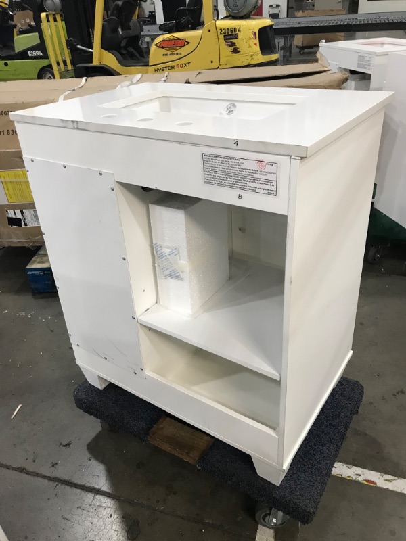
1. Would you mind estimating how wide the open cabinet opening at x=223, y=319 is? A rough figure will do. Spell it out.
forty-four centimetres
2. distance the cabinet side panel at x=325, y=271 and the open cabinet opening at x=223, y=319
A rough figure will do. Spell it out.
thirty-two centimetres
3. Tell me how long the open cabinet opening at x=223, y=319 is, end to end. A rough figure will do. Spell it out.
seventy-three centimetres
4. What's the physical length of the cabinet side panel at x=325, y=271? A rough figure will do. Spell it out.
eighty-five centimetres
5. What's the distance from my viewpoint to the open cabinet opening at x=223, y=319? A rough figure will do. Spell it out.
one hundred sixty-seven centimetres
